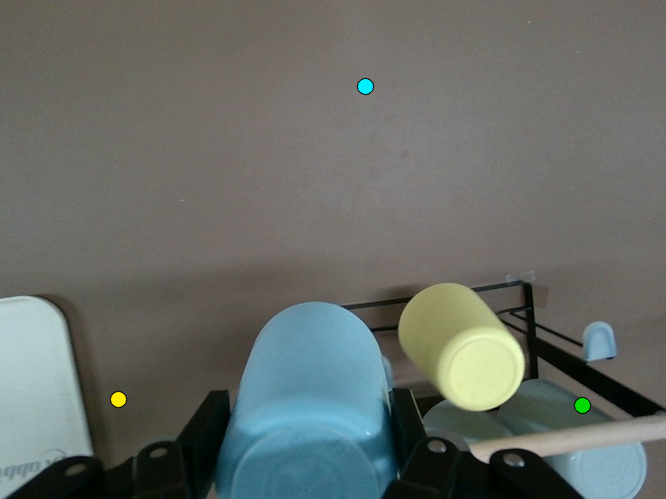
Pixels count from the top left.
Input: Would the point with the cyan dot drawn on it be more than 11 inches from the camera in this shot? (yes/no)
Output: Yes
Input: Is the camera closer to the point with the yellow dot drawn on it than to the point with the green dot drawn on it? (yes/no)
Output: No
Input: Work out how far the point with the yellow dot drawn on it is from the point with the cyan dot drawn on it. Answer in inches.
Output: 15.5 inches
